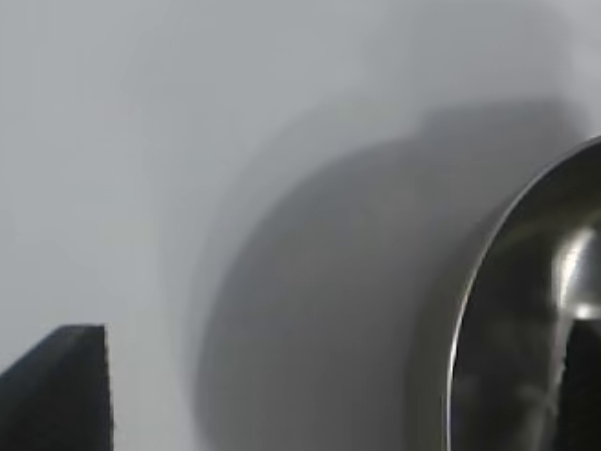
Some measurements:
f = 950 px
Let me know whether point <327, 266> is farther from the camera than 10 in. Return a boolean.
true
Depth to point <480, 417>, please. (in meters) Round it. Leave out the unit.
0.37
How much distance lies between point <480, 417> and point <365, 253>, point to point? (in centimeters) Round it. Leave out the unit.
8
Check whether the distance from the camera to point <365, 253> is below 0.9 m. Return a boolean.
true
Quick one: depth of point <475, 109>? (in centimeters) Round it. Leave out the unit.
43
